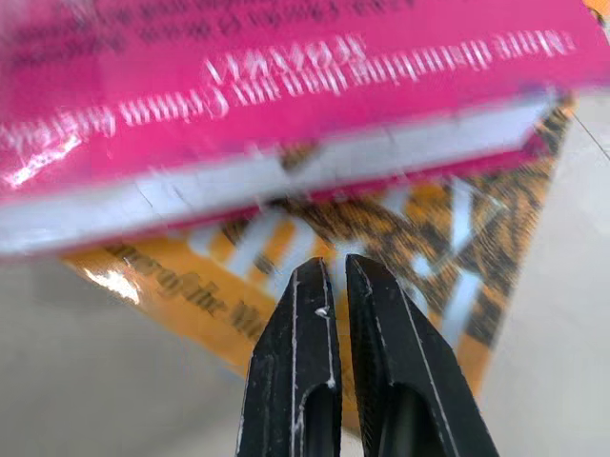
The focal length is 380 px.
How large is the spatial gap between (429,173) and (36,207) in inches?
4.01

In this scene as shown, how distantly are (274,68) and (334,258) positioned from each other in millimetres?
52

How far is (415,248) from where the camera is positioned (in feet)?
0.364

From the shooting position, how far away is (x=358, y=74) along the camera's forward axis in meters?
0.086

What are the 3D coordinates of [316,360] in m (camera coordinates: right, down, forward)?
(0.003, 0.022, 0.062)

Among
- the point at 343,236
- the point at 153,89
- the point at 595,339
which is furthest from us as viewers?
the point at 595,339

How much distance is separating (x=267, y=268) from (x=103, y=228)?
4.2 cm

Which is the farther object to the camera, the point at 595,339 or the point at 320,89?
the point at 595,339

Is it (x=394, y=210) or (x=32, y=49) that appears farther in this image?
(x=394, y=210)

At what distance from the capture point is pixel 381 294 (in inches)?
2.94

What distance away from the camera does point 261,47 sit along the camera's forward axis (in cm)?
8.5

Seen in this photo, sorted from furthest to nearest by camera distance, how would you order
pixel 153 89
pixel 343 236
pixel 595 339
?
pixel 595 339
pixel 343 236
pixel 153 89

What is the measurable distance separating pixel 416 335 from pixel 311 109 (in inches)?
2.04

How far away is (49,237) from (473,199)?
0.400 ft

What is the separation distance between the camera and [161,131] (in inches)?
3.10

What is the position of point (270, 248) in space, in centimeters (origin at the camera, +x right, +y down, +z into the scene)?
(-0.8, 0.6, 10.5)

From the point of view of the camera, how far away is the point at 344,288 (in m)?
0.104

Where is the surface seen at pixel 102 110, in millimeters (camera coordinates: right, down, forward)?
(-41, -25, 78)

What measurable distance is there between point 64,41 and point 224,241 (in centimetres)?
5.9

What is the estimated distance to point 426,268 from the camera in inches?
4.36

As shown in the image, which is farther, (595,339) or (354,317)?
(595,339)

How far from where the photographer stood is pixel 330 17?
0.089 m

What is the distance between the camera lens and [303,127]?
8.2 cm
